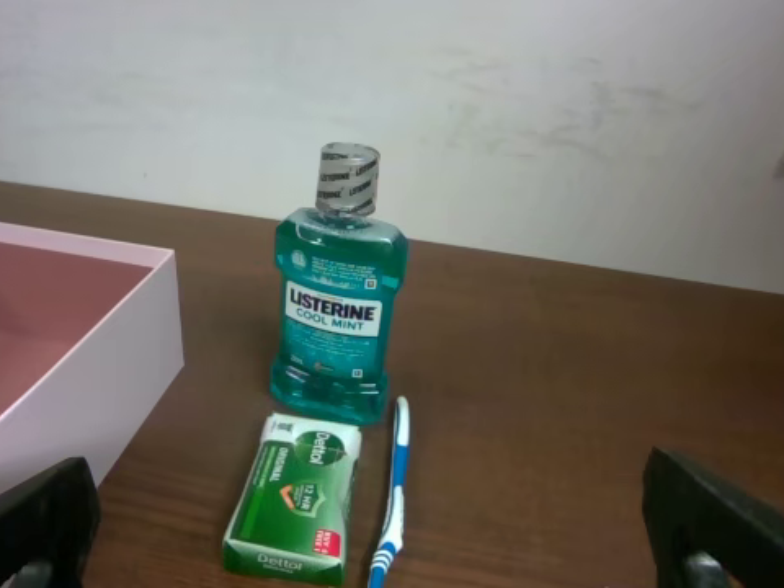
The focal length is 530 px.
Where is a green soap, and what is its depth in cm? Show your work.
Pixel: (286, 530)
Opposite edges: (243, 492), (348, 505)
Span in the image = √((348 − 243)² + (505 − 492)²) = 106 px
Real span ≈ 5.3 cm
Distance = focal length × real span / span in the image = 530 × 5.3 / 106 = 26.5 cm
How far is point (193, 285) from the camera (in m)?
0.487
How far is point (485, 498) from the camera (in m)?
0.306
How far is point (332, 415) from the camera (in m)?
0.347
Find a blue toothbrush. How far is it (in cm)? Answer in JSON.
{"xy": [389, 547], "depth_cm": 26.1}
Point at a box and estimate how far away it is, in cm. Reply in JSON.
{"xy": [7, 351], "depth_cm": 38.0}
